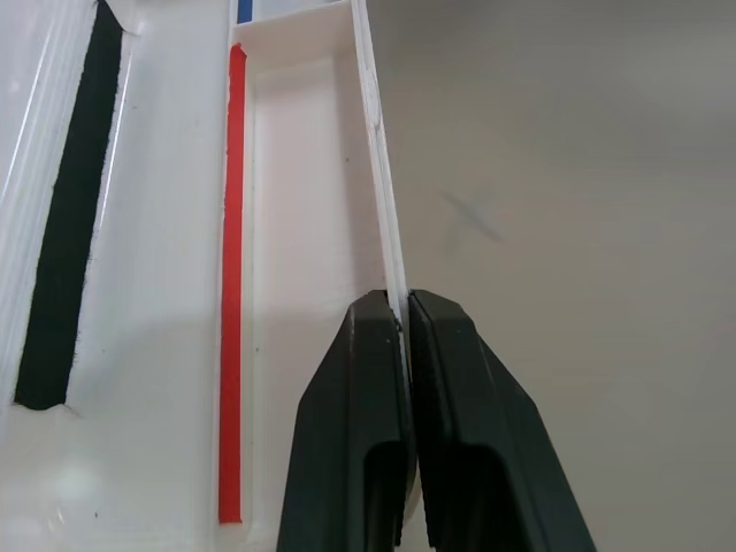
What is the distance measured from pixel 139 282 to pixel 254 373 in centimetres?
4.3

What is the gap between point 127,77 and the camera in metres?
0.14

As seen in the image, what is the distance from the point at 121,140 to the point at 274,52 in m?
0.06

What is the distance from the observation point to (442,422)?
0.06m

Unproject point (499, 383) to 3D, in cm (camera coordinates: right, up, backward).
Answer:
(2.0, -1.6, -6.8)

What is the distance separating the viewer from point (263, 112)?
0.495 ft

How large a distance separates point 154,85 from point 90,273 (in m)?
0.07

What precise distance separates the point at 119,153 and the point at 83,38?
0.03 m

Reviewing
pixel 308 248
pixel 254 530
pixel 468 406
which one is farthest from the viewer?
pixel 308 248

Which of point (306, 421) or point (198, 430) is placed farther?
point (198, 430)

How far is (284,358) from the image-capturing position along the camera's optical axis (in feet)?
0.36

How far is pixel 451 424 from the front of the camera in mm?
61

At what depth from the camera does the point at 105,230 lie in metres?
0.13

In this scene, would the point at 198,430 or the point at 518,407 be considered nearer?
the point at 518,407

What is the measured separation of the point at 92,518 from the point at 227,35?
0.15 m

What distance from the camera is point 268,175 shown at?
141mm

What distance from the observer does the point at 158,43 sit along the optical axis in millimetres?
151

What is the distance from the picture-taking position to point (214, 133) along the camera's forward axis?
14.4 cm

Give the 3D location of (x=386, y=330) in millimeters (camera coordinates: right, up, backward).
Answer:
(3, -9, -75)

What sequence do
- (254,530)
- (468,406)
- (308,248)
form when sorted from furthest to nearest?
(308,248)
(254,530)
(468,406)

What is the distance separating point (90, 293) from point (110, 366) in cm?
2.2

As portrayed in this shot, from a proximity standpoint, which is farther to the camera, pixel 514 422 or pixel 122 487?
pixel 122 487

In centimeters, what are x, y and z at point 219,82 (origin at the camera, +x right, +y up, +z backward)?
(-5.0, 6.6, -15.1)
